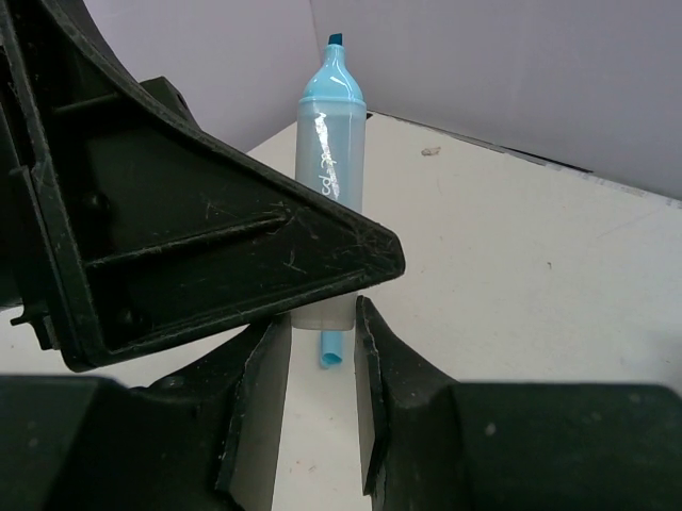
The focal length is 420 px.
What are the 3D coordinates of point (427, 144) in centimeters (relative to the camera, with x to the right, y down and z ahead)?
(13.7, -18.6, 65.9)

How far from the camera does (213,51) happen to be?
0.640 metres

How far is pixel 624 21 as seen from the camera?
1.506 ft

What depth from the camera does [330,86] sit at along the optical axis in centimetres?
13.7

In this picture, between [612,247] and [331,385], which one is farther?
[612,247]

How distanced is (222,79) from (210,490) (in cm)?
71.2

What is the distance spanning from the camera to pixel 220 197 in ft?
0.363

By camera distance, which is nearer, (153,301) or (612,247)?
(153,301)

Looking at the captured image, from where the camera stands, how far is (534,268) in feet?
1.521

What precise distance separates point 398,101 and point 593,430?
773 mm

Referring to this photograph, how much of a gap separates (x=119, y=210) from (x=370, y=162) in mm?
565

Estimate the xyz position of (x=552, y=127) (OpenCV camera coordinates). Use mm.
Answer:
(300, -191, 588)

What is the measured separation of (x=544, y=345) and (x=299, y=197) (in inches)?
14.43

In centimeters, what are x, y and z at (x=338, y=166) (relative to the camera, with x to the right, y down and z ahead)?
(-0.1, -3.1, 13.7)

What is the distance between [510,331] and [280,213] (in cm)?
36.4

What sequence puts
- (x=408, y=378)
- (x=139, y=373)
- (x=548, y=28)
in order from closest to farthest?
1. (x=408, y=378)
2. (x=139, y=373)
3. (x=548, y=28)

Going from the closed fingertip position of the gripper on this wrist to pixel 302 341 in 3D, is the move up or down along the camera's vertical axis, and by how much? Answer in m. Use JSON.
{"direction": "down", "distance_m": 0.067}

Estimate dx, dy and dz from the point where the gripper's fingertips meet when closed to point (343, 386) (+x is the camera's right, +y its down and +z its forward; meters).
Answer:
(0.009, 0.103, 0.249)

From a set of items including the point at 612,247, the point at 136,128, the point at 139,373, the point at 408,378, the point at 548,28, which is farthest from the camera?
the point at 548,28

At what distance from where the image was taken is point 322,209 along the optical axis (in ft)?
0.371

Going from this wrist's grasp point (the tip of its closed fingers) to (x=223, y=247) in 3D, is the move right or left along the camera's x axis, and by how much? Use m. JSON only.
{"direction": "left", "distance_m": 0.025}

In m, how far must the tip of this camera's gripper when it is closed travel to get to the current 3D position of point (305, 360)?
0.289

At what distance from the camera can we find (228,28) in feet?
2.102

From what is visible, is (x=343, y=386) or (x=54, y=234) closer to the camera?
(x=54, y=234)

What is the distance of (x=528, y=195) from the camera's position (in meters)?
0.547

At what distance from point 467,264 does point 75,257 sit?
0.438 meters

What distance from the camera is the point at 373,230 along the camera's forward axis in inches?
4.54
